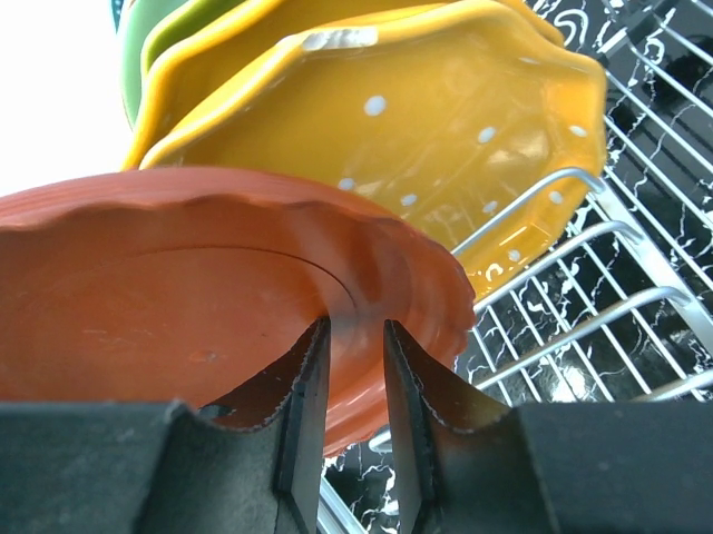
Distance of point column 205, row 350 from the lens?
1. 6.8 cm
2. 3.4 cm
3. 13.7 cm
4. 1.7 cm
3
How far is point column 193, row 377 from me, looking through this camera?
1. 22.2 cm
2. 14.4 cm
2
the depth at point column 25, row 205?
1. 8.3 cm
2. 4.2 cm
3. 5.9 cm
1
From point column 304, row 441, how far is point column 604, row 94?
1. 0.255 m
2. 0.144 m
2
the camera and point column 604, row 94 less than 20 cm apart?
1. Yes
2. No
1
